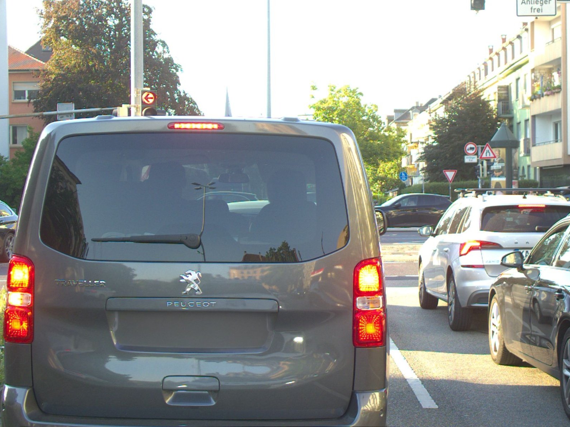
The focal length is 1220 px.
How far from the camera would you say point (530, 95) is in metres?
76.2

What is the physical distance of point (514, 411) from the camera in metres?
8.84

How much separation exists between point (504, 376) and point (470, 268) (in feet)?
9.23

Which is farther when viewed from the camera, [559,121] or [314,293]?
[559,121]

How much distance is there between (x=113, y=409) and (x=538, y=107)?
7241 centimetres

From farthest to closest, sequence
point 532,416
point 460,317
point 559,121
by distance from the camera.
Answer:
1. point 559,121
2. point 460,317
3. point 532,416

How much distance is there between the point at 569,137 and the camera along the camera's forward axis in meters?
72.3

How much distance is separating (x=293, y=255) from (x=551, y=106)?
67.7 meters

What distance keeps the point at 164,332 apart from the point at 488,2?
1742 cm

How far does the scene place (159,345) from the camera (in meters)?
5.49

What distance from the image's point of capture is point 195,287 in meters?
5.42

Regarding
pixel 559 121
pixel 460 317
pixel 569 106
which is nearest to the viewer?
pixel 460 317

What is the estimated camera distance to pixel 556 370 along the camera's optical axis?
8773 mm

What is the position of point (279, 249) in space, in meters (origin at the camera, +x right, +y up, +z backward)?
(-0.02, -0.16, -5.52)

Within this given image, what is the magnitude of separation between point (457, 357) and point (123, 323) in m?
6.68

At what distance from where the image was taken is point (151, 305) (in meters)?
5.49

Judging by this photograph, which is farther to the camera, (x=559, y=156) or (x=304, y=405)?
(x=559, y=156)

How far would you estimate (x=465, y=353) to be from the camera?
11976 mm

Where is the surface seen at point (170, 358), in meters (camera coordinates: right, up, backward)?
(-0.52, -0.65, -5.53)

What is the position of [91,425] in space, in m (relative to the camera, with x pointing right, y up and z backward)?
(-0.88, -0.96, -5.54)

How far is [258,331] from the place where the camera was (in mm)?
5493

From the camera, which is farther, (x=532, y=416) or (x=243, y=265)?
(x=532, y=416)

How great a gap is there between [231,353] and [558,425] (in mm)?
3592
